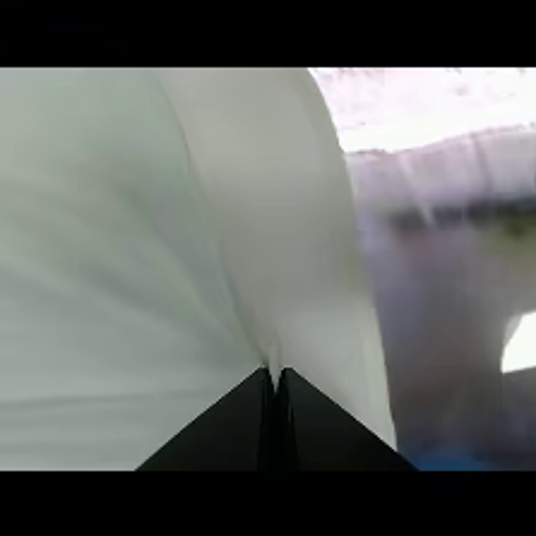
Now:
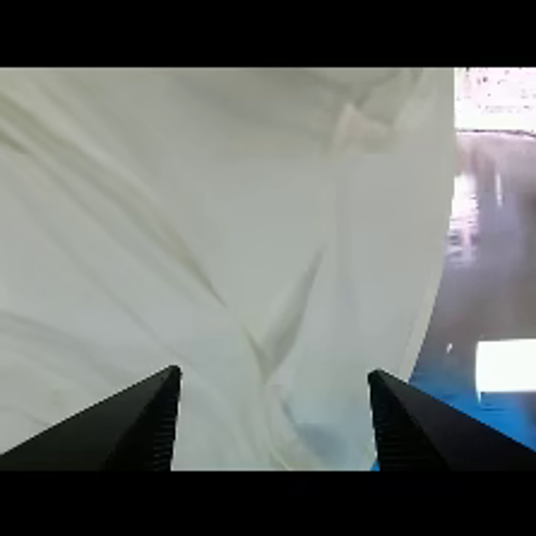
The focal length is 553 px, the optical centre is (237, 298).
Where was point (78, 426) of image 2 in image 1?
on the gripper
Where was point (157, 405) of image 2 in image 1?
on the gripper
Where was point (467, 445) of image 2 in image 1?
on the gripper
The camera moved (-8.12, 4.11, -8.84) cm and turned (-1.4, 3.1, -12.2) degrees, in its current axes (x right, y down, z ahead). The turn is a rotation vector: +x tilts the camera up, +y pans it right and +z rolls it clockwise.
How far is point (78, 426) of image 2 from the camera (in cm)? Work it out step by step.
Same point in image 1: it moves with the camera, so can't triangulate
Estimated depth ≈ 12.0 cm
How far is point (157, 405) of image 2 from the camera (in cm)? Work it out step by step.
Same point in image 1: it moves with the camera, so can't triangulate
Estimated depth ≈ 14.5 cm
